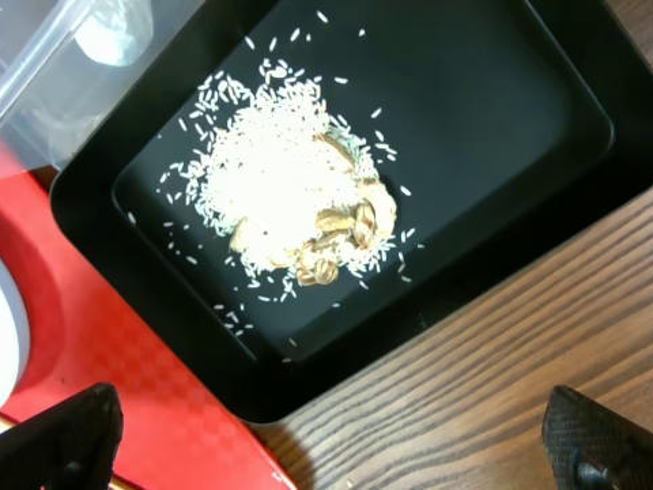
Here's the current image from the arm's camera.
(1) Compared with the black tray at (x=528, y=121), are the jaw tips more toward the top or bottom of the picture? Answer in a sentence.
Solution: The jaw tips are closer to the bottom edge than the black tray at (x=528, y=121).
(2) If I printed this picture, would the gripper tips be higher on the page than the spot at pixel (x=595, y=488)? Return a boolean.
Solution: True.
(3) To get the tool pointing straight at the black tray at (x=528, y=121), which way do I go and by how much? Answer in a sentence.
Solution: Before approaching the black tray, the arm must first move 9.9 centimeters to the right and 3.5 centimeters up.
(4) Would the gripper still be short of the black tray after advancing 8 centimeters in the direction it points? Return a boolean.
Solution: true
